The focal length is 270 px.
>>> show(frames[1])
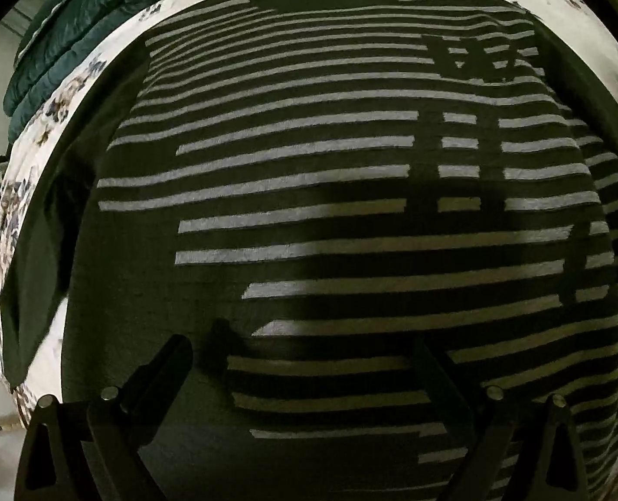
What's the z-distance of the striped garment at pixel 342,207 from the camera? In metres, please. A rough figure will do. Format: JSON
{"estimate_m": 0.12}
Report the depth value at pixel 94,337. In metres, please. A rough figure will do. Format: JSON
{"estimate_m": 0.13}
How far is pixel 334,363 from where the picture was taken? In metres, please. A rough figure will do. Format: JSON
{"estimate_m": 0.11}
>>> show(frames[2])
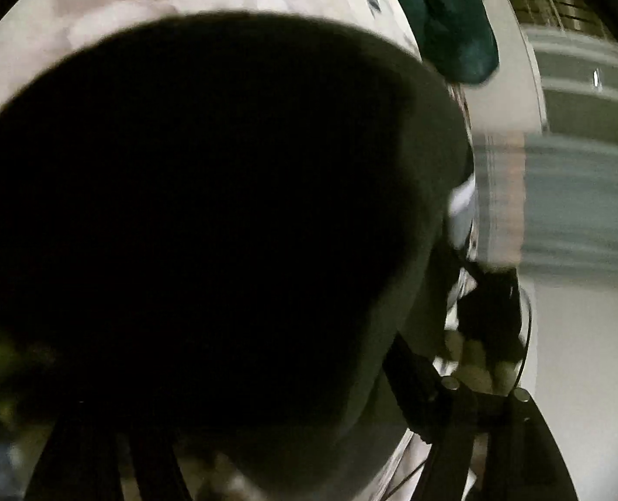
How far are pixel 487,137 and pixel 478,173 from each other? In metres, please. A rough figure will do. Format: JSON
{"estimate_m": 0.21}
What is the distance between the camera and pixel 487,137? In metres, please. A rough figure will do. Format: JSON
{"estimate_m": 1.05}
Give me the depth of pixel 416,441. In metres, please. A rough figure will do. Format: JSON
{"estimate_m": 0.51}
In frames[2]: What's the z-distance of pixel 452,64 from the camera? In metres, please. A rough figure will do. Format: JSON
{"estimate_m": 0.32}
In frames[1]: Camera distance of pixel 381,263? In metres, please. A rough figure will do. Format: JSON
{"estimate_m": 0.11}
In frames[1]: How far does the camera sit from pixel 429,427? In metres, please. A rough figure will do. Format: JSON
{"estimate_m": 0.09}
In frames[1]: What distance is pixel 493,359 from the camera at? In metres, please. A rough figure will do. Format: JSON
{"estimate_m": 0.09}
